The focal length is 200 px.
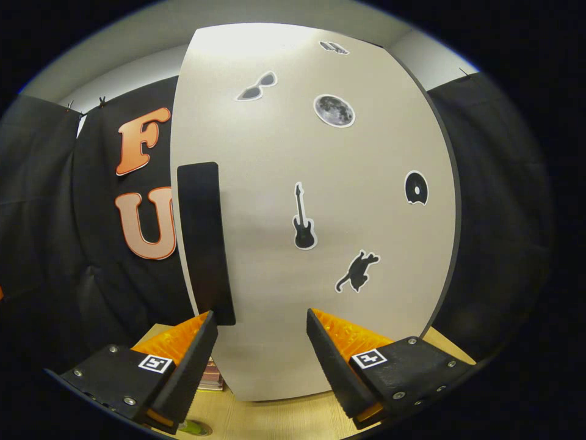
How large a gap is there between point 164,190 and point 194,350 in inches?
30.96

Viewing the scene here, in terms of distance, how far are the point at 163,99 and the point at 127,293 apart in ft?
3.69

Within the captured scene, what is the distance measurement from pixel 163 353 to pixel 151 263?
810mm

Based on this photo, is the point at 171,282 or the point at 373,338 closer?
the point at 373,338

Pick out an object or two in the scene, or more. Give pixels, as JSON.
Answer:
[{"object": "handle", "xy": [204, 244]}, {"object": "door", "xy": [329, 275]}]

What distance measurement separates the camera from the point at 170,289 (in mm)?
697

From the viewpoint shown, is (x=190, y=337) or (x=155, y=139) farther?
(x=155, y=139)

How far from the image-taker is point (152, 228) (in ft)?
2.19

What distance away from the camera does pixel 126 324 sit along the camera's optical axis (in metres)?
0.52

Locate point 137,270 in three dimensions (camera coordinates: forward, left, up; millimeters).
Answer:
(640, 682, -259)

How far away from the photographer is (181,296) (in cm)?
71.7

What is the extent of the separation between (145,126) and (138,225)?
0.54 m

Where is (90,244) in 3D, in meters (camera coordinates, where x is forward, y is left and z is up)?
(0.516, 0.904, -0.122)

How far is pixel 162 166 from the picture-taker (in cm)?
67.4

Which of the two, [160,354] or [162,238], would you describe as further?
[162,238]

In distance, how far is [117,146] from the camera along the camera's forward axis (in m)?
0.58

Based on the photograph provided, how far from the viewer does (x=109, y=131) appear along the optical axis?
0.55 metres

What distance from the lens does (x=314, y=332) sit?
0.13m
